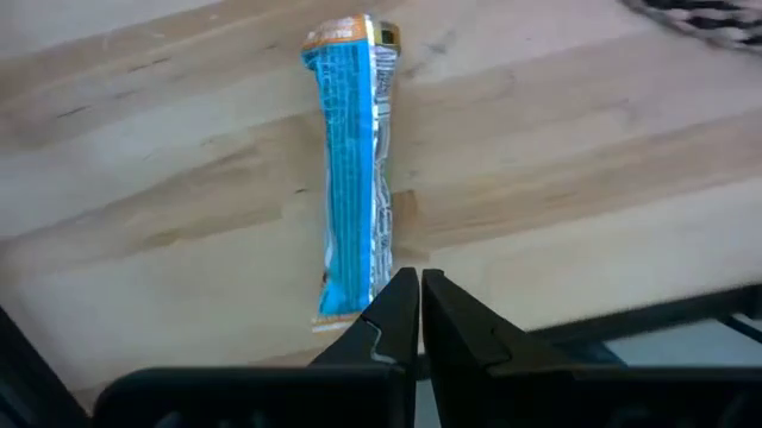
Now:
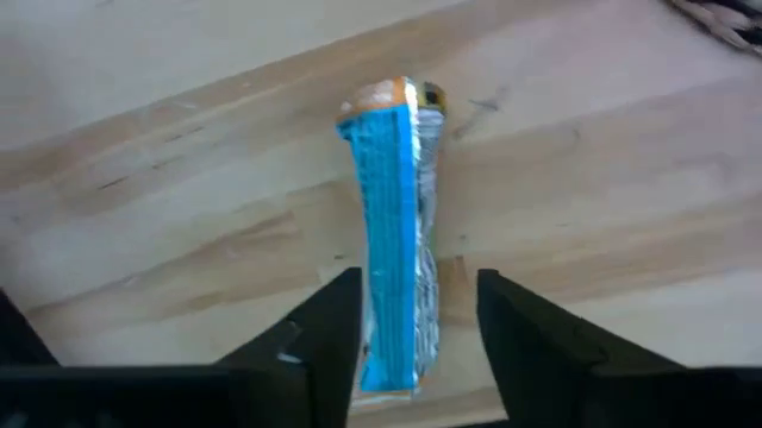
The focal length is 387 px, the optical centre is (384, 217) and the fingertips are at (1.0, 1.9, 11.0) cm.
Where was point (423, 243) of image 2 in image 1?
[379, 167]
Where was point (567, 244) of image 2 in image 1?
[505, 179]
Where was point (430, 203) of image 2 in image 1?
[385, 134]
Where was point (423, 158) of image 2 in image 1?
[380, 89]
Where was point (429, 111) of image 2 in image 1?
[385, 48]
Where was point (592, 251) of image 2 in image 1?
[527, 185]
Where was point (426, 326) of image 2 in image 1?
[381, 251]
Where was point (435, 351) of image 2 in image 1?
[389, 276]
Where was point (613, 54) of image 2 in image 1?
[542, 7]
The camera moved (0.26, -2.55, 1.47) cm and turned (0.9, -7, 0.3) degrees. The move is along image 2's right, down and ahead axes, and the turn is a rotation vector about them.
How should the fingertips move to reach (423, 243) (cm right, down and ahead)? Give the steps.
Same point in image 1: (379, 167)
Lens distortion: small
Corrected for the turn = (379, 167) rotated by (-0.9, 7, -0.3) degrees = (426, 173)
Shift in y = 173 - 243 = -70 px
Pixels from centre = 173 - 217 = -44 px
Depth = (focal length · move down - pixels from centre · move ahead) / shift = (387 · (-2.55) - (-44) · 1.47) / (-70) = (-986.85 - (-64.68)) / (-70) = -922.17 / (-70) = 13.2 cm
Right of the camera = (x - centre x) · depth / focal length = (423 - 384) · 13.2 / 387 = 1.3 cm
Down from the camera = (y - centre y) · depth / focal length = (243 - 217) · 13.2 / 387 = 0.9 cm
Offset = (right, down, depth) - fingertips = (1.3, 0.9, 13.2) - (1.0, 1.9, 11.0) = (0.3, -1.0, 2.2) cm
Between the fingers? no
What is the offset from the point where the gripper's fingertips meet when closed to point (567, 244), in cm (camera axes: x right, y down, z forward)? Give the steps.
Same point in image 1: (505, 179)
Lens distortion: small
Corrected for the turn = (505, 179) rotated by (-0.9, 7, -0.3) degrees = (559, 183)
Shift in y = 183 - 244 = -61 px
Pixels from centre = 183 - 217 = -34 px
Depth = (focal length · move down - pixels from centre · move ahead) / shift = (387 · (-2.55) - (-34) · 1.47) / (-61) = (-986.85 - (-49.98)) / (-61) = -936.87 / (-61) = 15.4 cm
Right of the camera = (x - centre x) · depth / focal length = (567 - 384) · 15.4 / 387 = 7.3 cm
Down from the camera = (y - centre y) · depth / focal length = (244 - 217) · 15.4 / 387 = 1.1 cm
Offset = (right, down, depth) - fingertips = (7.3, 1.1, 15.4) - (1.0, 1.9, 11.0) = (6.3, -0.8, 4.4) cm
Between the fingers? no
